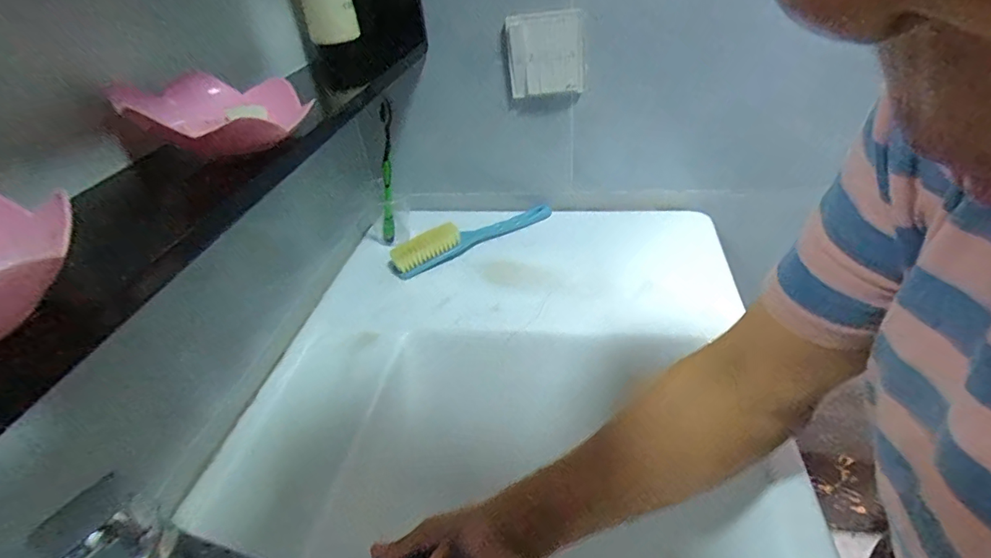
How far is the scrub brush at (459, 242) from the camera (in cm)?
62.1
